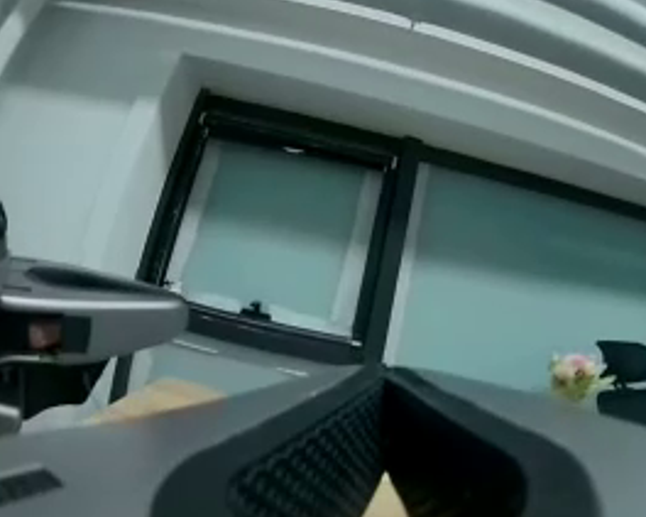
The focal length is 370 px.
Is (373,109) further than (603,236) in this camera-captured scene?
No

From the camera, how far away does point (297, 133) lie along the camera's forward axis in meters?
1.465

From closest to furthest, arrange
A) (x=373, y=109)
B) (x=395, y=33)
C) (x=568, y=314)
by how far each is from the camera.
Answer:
(x=395, y=33) < (x=373, y=109) < (x=568, y=314)

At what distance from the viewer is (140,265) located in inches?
55.30

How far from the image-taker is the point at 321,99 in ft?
4.290

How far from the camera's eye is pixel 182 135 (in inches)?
56.96

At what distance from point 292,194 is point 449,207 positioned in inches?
26.51

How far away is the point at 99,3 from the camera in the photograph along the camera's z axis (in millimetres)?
1229

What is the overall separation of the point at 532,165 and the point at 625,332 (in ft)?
3.229

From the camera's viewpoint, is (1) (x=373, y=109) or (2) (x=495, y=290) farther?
(2) (x=495, y=290)

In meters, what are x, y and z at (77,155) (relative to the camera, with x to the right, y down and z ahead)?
(-0.864, -0.319, 1.174)

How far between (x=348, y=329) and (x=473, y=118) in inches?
37.27

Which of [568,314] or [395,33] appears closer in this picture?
[395,33]

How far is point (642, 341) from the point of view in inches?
56.87

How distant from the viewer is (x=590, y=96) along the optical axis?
1093 mm

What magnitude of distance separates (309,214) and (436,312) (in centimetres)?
66.4

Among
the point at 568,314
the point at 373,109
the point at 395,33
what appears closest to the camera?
the point at 395,33

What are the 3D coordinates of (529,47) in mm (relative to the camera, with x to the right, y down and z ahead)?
(659, -677, 943)

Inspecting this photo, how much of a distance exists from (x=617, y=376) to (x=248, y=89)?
1.810m

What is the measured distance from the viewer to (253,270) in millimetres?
1514

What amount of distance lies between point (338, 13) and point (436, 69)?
16.58 inches

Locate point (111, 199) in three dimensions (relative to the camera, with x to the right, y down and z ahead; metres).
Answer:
(-0.696, -0.170, 1.159)

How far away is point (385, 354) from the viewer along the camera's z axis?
4.848 feet
